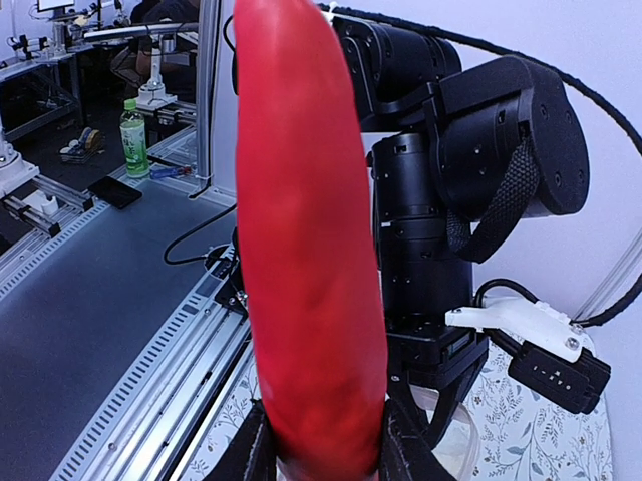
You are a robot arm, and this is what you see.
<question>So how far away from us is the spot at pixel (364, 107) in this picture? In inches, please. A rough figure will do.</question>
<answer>About 7 inches</answer>
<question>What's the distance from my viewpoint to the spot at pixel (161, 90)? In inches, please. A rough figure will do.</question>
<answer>About 46 inches</answer>
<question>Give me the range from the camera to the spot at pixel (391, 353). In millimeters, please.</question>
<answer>About 166 millimeters</answer>
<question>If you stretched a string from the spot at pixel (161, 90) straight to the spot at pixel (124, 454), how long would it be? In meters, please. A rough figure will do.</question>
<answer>About 1.25 meters</answer>
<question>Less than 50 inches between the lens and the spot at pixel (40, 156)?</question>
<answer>No</answer>
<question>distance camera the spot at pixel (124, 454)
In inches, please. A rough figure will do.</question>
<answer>About 13 inches</answer>
